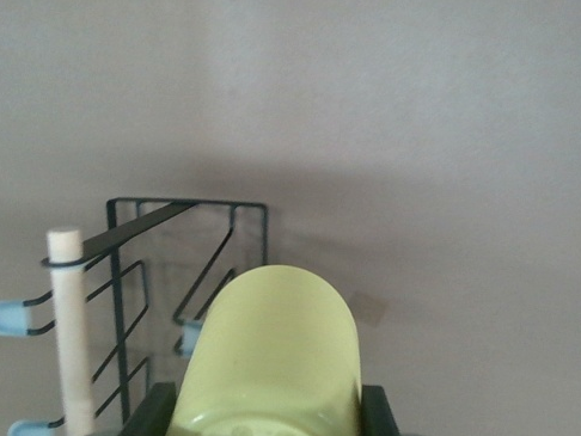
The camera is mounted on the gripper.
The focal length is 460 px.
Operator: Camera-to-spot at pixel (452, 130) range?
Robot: approximately 34.3 centimetres
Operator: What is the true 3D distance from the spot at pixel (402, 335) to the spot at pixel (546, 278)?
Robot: approximately 12.1 centimetres
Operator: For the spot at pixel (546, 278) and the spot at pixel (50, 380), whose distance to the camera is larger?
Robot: the spot at pixel (50, 380)
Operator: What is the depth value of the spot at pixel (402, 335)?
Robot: approximately 37.7 centimetres
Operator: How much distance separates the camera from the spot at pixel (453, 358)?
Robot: approximately 37.5 centimetres
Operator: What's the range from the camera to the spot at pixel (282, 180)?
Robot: approximately 36.6 centimetres
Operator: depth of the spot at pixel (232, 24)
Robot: approximately 34.9 centimetres
